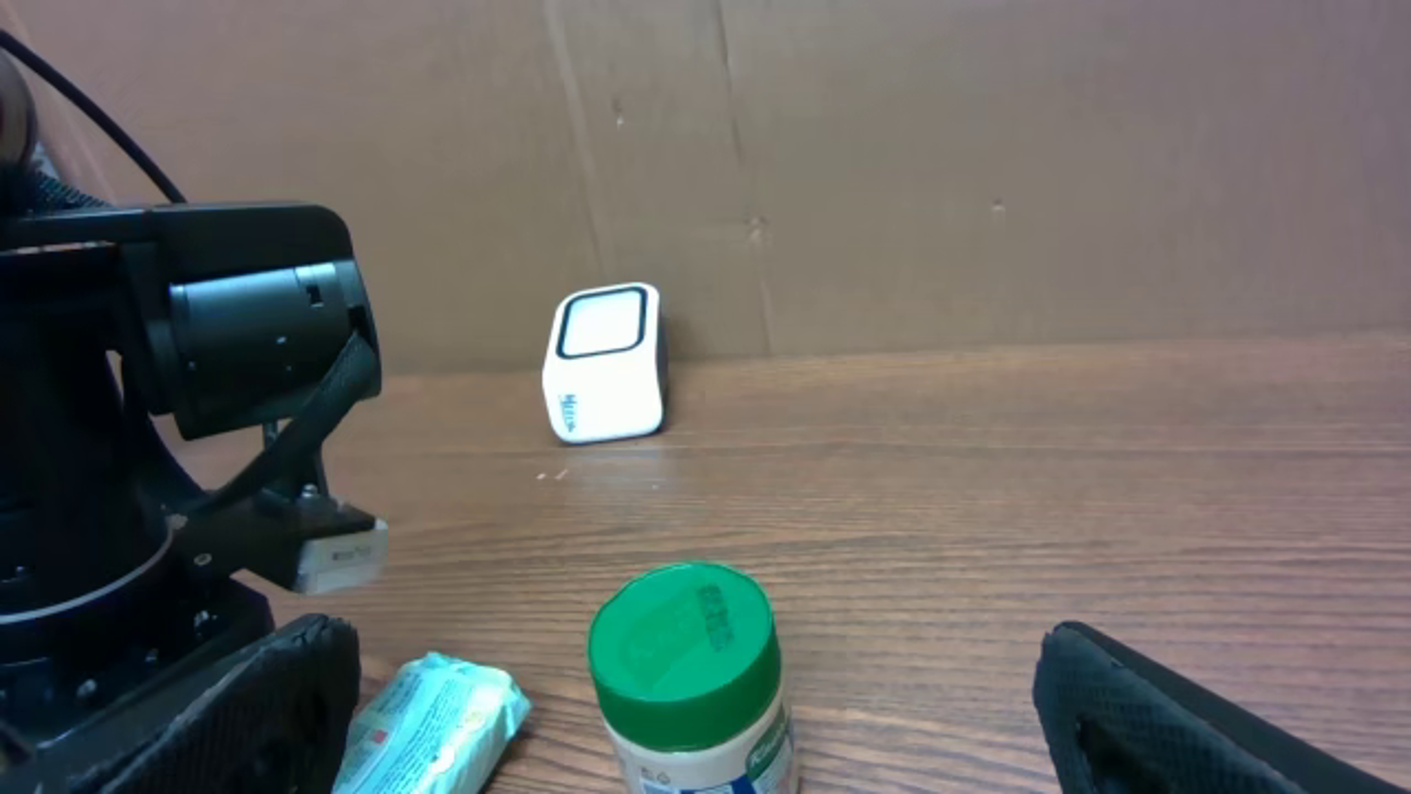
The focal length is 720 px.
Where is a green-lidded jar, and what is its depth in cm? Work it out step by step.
Location: (684, 638)
Opposite edges: (598, 697), (781, 672)
Apparent size = √((781 − 598)² + (697 − 672)²) = 185 px
Physical size ≈ 6.1 cm
Depth = focal length × physical size / apparent size = 720 × 6.1 / 185 = 23.7 cm
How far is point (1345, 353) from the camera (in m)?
0.479
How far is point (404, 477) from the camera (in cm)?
56.6
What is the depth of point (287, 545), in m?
0.266
